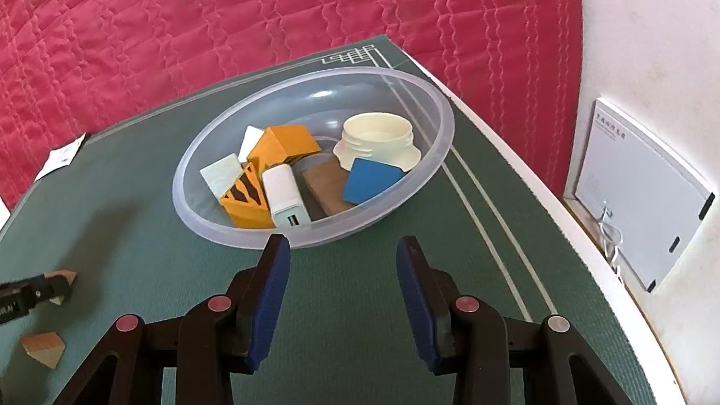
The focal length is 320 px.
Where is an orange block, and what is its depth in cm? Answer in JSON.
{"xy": [281, 144], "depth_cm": 23.4}
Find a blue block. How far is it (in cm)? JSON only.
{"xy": [370, 176], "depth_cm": 19.1}
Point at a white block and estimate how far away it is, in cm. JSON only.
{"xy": [220, 174], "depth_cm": 23.5}
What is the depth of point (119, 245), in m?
0.232
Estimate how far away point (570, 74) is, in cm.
59.7
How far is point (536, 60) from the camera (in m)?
0.566
